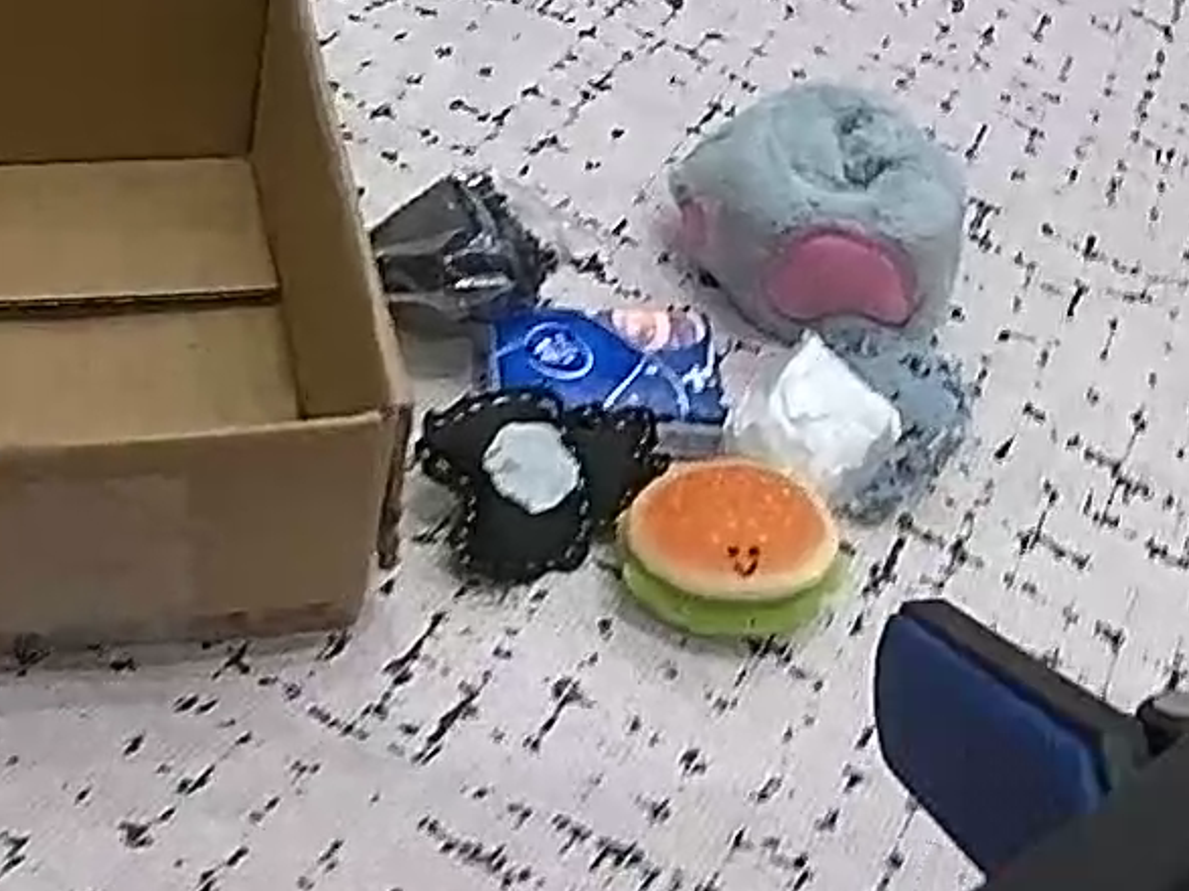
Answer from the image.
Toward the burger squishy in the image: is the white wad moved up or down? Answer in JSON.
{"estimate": "down"}

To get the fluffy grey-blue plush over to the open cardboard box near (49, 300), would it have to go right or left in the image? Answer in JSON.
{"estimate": "left"}

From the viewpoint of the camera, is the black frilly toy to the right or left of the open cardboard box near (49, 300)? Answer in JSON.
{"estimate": "right"}

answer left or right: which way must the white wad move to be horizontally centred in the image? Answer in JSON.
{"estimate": "left"}

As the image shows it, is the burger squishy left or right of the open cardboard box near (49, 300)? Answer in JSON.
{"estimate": "right"}

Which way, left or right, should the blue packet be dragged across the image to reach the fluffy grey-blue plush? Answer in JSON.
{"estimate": "right"}

